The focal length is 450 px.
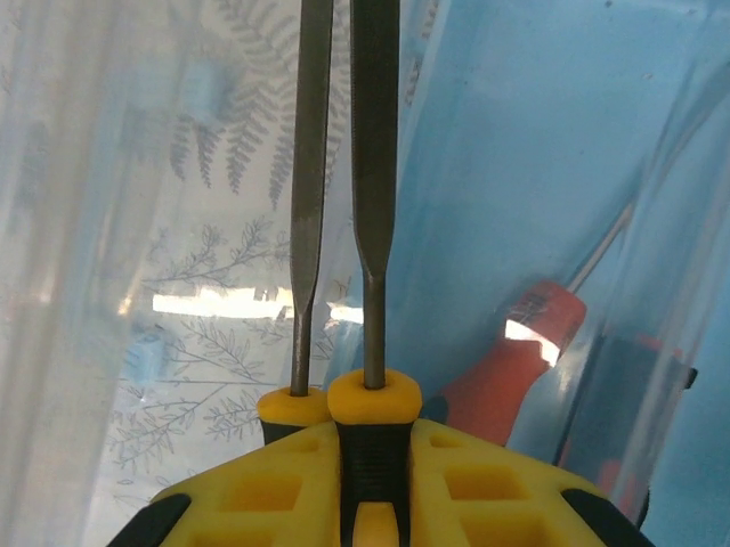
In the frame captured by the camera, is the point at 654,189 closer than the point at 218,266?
Yes

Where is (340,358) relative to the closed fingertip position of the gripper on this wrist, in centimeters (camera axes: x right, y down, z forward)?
(-1.2, -0.1, 8.5)

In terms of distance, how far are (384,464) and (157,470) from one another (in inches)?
6.30

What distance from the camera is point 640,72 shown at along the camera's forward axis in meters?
0.156

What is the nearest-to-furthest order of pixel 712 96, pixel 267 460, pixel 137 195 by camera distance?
1. pixel 267 460
2. pixel 712 96
3. pixel 137 195

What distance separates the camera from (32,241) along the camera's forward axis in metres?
0.199

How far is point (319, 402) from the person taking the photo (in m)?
0.092

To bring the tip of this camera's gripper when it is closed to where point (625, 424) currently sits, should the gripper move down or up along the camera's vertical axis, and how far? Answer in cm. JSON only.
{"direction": "down", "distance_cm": 1.9}

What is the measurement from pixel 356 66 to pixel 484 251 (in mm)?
107

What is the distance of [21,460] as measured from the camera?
207 millimetres

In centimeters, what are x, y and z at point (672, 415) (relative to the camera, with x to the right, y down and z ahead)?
(11.0, 5.2, 15.9)

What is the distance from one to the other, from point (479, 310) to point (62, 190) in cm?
18.7

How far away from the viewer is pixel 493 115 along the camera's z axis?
16.4 cm

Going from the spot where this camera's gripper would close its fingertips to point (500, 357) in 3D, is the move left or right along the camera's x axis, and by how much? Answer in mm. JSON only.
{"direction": "right", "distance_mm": 45}

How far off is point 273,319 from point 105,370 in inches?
3.28

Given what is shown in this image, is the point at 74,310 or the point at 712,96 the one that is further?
the point at 74,310

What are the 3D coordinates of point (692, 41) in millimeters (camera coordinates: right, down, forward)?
(112, -80, 153)

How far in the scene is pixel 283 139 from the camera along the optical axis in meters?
0.178

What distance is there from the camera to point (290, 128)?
0.177 metres

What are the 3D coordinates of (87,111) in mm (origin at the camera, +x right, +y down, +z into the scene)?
(-122, -70, 191)

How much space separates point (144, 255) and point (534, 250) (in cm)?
16.0

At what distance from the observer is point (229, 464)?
0.236ft

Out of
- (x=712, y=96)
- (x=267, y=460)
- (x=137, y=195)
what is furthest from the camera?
(x=137, y=195)

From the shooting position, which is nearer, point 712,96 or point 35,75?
point 712,96

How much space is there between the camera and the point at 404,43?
0.168m

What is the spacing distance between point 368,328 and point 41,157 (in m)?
0.194

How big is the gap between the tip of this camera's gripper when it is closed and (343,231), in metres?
0.098
